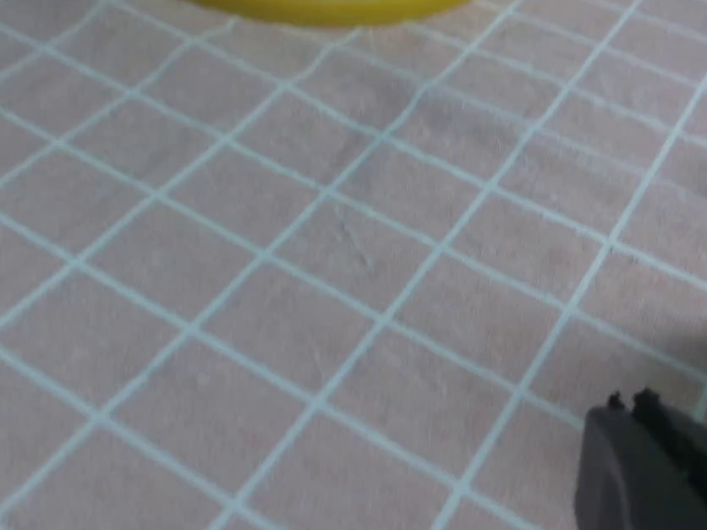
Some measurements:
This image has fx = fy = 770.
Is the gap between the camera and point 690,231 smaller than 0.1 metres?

no

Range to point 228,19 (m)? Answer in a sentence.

The camera is 0.368 metres from point 228,19.

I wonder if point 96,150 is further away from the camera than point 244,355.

yes

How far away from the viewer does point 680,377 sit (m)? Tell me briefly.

0.255 metres, roughly.

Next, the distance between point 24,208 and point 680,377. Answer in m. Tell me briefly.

Around 0.235 metres, point to point.

